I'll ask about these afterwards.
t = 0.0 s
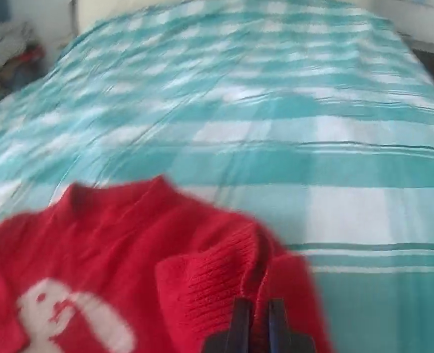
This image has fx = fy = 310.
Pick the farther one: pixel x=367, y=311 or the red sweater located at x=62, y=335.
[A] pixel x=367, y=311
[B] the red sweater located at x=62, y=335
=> B
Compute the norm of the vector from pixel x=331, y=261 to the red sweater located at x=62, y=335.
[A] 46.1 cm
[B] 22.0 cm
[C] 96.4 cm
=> B
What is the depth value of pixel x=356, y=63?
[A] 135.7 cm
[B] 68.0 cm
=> B
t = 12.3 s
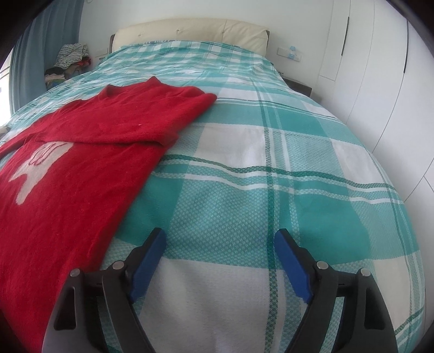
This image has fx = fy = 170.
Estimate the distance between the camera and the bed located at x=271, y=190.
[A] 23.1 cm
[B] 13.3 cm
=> B
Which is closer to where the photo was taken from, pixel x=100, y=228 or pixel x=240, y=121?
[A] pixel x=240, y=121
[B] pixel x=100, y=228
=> B
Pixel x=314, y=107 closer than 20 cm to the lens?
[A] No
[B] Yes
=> A
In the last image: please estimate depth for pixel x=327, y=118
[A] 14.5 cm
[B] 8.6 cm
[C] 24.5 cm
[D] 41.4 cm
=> C
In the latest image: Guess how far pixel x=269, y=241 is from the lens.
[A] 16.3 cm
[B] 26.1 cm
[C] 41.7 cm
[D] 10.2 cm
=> D
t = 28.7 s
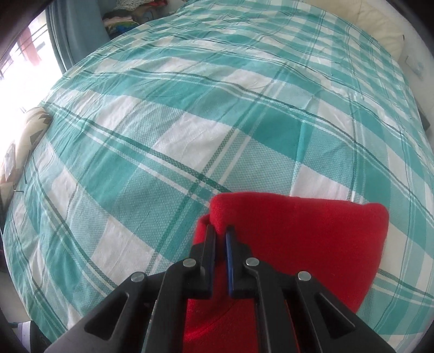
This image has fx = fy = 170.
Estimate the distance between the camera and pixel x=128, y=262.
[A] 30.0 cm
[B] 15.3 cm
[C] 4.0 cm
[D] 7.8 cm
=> B
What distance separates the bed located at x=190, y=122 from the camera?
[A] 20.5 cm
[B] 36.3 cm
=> A
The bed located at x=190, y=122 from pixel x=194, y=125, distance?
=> 0.8 cm.
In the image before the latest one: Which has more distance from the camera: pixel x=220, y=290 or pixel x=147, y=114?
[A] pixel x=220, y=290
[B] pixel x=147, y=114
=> B
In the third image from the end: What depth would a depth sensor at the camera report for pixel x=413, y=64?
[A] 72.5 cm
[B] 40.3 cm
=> A
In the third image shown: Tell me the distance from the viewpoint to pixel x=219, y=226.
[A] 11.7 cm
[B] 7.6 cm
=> A
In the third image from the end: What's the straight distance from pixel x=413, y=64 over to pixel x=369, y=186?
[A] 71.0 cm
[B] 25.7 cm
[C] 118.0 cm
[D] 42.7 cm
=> A
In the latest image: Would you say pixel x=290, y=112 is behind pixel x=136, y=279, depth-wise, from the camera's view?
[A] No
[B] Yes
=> B
